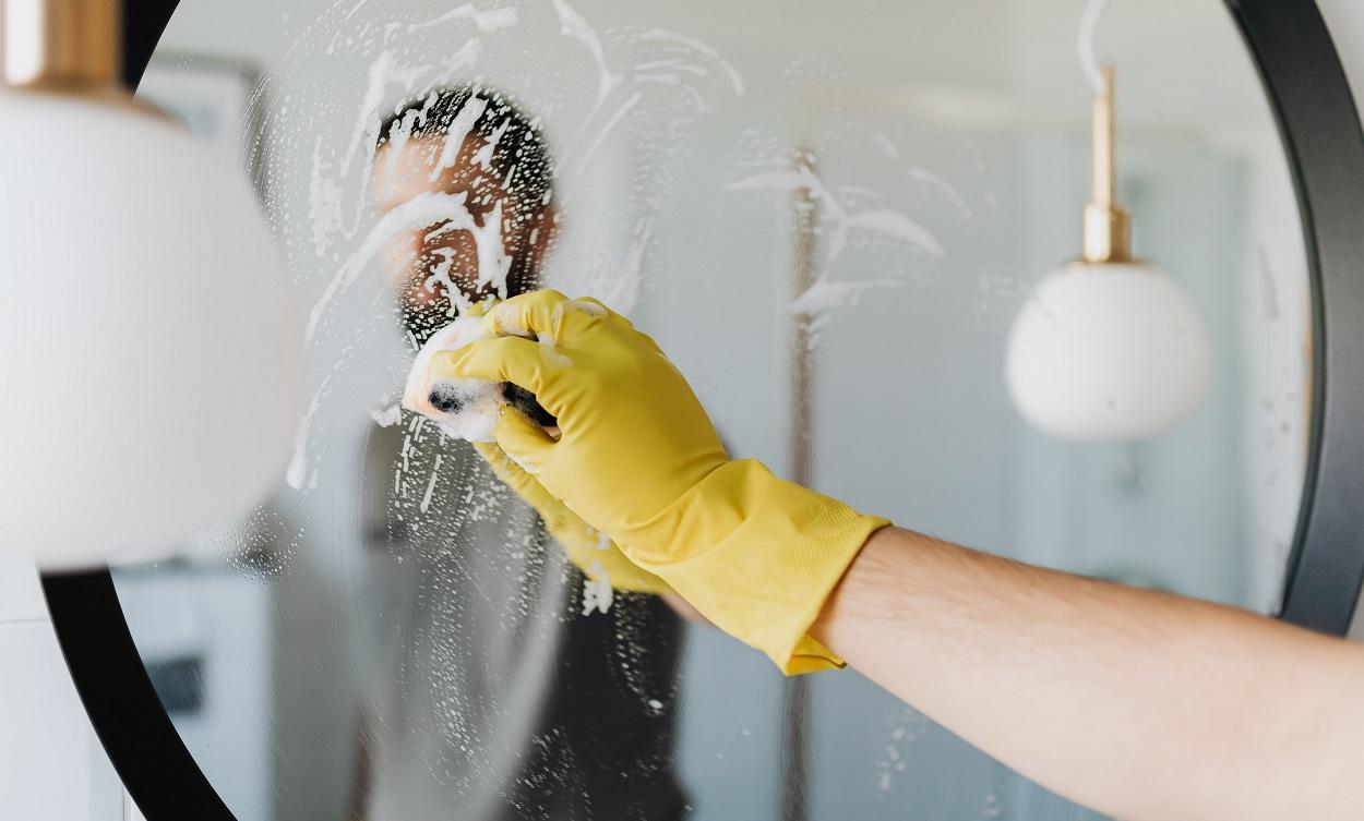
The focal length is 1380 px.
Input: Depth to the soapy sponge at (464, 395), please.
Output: Close to 739 mm.
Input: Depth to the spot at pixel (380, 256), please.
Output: Close to 761 mm.
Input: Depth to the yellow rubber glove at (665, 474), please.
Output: Close to 738 mm.
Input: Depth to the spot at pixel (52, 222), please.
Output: Close to 414 mm.
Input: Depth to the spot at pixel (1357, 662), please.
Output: Close to 605 mm.
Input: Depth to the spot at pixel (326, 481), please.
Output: Close to 772 mm.
